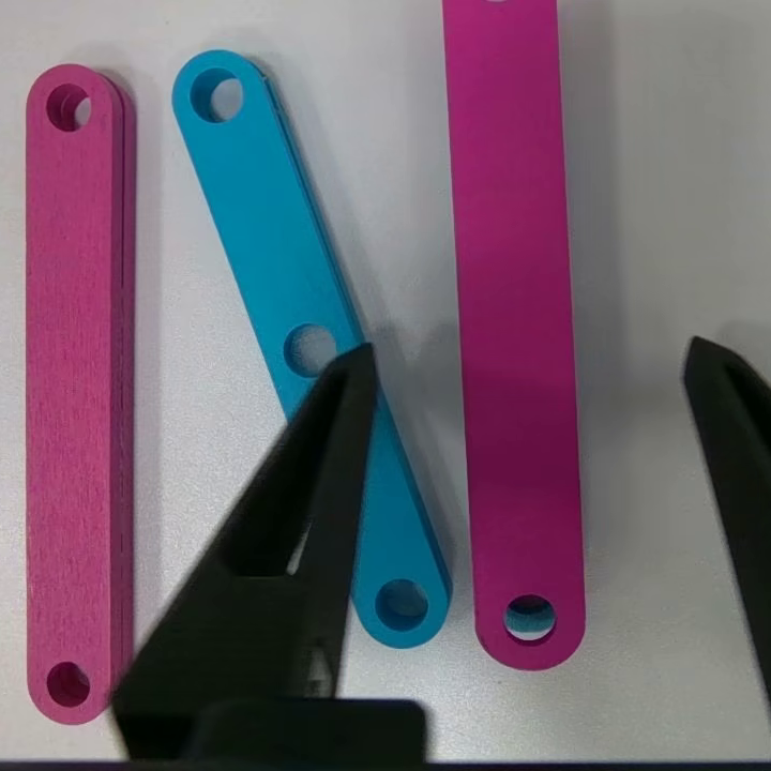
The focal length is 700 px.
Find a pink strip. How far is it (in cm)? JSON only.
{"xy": [498, 33], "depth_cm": 12.5}
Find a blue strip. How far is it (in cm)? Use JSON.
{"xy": [245, 162], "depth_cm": 13.0}
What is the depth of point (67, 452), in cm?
13.5
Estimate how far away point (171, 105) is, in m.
0.14
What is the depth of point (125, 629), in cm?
14.0
